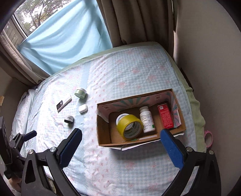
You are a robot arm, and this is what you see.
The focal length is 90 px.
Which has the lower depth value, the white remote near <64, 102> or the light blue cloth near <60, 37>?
The white remote.

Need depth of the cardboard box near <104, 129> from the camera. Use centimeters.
37.4 cm.

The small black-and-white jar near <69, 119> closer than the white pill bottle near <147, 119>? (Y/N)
N.

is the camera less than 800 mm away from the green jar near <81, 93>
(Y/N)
Y.

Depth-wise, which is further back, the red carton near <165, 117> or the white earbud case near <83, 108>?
The white earbud case.

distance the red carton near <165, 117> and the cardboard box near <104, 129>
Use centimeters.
25.8 cm.

